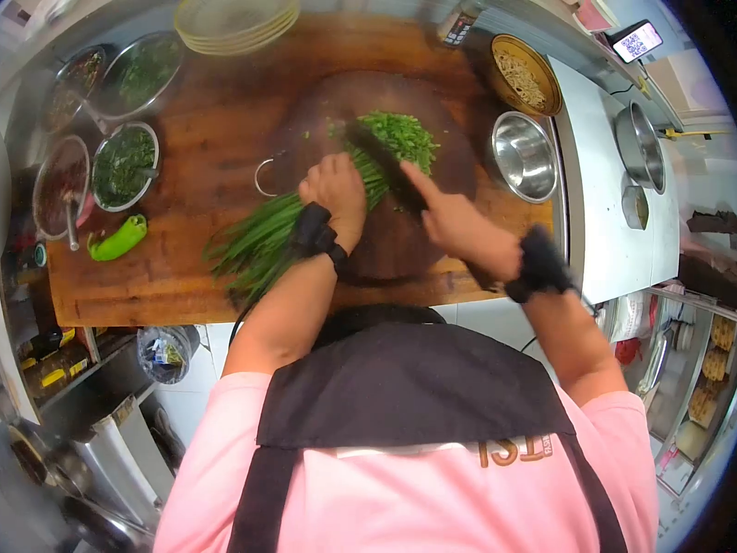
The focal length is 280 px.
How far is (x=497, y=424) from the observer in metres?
0.15

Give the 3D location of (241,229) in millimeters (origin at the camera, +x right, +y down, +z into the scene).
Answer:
(-194, -74, 402)

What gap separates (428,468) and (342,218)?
29.0 cm

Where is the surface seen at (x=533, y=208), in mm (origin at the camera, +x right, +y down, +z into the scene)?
(359, -146, 524)

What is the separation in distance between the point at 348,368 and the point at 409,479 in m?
0.09

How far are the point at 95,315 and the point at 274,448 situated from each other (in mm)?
556

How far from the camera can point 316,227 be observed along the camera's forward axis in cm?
31.2

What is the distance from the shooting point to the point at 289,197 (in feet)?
1.28

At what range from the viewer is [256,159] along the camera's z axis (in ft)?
1.30

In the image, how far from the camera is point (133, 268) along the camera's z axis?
380mm

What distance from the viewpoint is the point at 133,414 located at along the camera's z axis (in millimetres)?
635

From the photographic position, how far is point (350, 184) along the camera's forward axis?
1.167 ft

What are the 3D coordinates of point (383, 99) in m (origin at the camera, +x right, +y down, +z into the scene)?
(0.033, -0.293, 0.407)

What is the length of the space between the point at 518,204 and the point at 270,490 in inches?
23.25

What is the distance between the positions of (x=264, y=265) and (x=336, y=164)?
0.18 meters

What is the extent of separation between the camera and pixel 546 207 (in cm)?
54.5

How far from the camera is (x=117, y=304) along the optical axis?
38.2 centimetres
